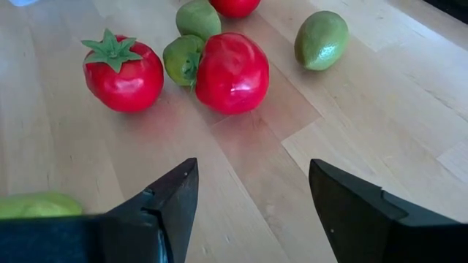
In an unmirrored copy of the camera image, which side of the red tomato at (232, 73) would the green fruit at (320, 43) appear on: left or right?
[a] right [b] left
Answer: [a] right
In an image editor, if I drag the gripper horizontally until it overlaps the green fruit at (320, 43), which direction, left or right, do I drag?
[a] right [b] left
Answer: [a] right
